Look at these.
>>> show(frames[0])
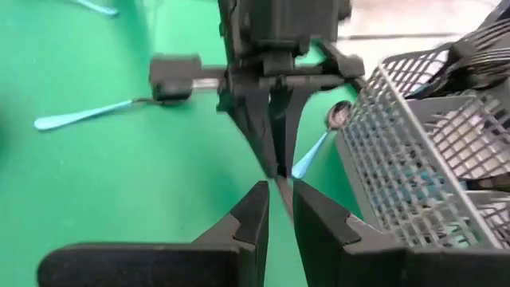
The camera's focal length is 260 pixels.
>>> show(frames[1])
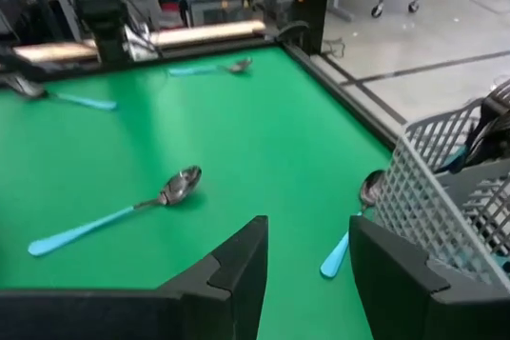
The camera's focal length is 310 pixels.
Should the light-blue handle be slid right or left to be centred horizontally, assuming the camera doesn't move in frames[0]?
Right

